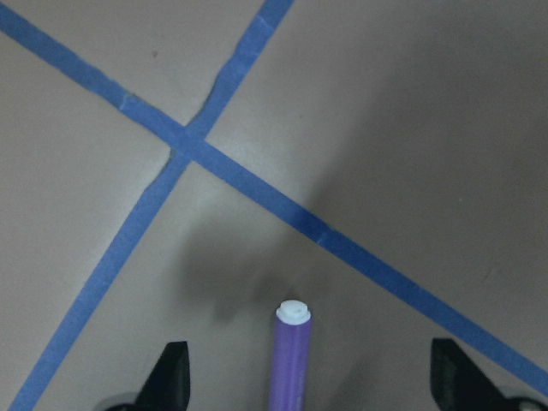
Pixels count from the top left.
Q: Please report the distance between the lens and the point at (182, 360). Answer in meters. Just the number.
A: 0.137
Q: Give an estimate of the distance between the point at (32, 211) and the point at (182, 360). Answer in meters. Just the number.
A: 0.100
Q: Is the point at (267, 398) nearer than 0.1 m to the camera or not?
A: No.
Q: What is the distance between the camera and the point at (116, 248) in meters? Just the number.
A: 0.180
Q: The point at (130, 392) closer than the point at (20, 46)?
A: No.
